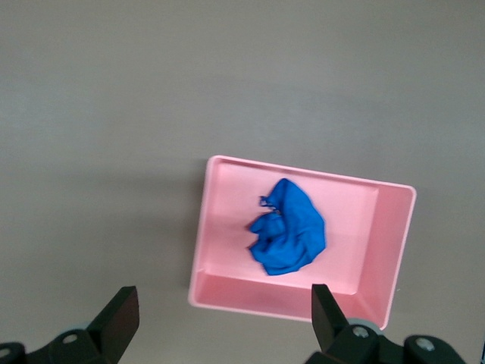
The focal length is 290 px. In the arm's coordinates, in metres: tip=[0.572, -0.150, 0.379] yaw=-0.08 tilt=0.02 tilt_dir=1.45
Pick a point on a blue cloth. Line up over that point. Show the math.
Blue cloth: at (290, 231)
Where the gripper would land: (236, 195)
Gap right in the image ≈ 0.095 m
Gap up in the image ≈ -0.062 m
Image right, in the arm's axes = (cos(yaw), sin(yaw)) = (cos(-0.08), sin(-0.08)) = (0.997, -0.080)
Image up, in the arm's axes = (-sin(yaw), cos(yaw)) = (0.080, 0.997)
Move = gap right × image right + gap up × image up = 0.095 × (0.997, -0.080) + (-0.062) × (0.080, 0.997) = (0.090, -0.069) m
Goal = tip + move = (0.572, -0.150) + (0.090, -0.069) = (0.662, -0.219) m
Length of the move = √(0.090² + (-0.069)²) = 0.113 m
Already lined up (within 0.02 m)? 0.113 ≥ 0.02, so no
